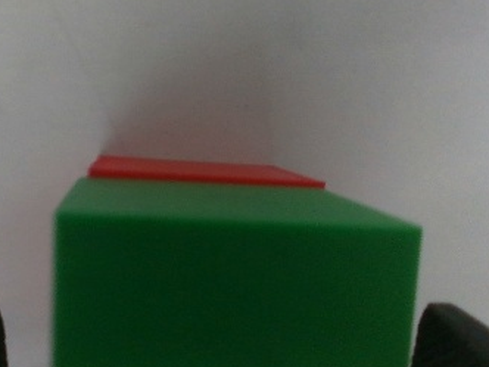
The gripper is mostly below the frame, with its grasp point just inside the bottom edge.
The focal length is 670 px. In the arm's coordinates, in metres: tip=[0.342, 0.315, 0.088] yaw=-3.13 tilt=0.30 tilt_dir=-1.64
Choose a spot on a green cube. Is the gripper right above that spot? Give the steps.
Green cube: pixel (234, 307)
Going straight down, the gripper lands at: (205, 357)
Error right in the image ≈ 0.003 m
Error up in the image ≈ 0.014 m
Image right, in the arm's axes = (cos(yaw), sin(yaw)) = (cos(-3.13), sin(-3.13)) = (-1.000, -0.012)
Image up, in the arm's axes = (-sin(yaw), cos(yaw)) = (0.012, -1.000)
Move = error right × image right + error up × image up = 0.003 × (-1.000, -0.012) + 0.014 × (0.012, -1.000) = (-0.003, -0.014) m
Goal = tip + move = (0.342, 0.315) + (-0.003, -0.014) = (0.339, 0.301) m
Distance to move = √((-0.003)² + (-0.014)²) = 0.014 m
Lined up (within 0.02 m)? 0.014 < 0.02, so yes
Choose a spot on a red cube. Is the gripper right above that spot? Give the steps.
Red cube: pixel (203, 173)
Going straight down, the gripper lands at: (205, 357)
Error right in the image ≈ 0.003 m
Error up in the image ≈ 0.031 m
Image right, in the arm's axes = (cos(yaw), sin(yaw)) = (cos(-3.13), sin(-3.13)) = (-1.000, -0.012)
Image up, in the arm's axes = (-sin(yaw), cos(yaw)) = (0.012, -1.000)
Move = error right × image right + error up × image up = 0.003 × (-1.000, -0.012) + 0.031 × (0.012, -1.000) = (-0.003, -0.031) m
Goal = tip + move = (0.342, 0.315) + (-0.003, -0.031) = (0.339, 0.284) m
Distance to move = √((-0.003)² + (-0.031)²) = 0.031 m
Lined up (within 0.02 m)? 0.031 ≥ 0.02, so no
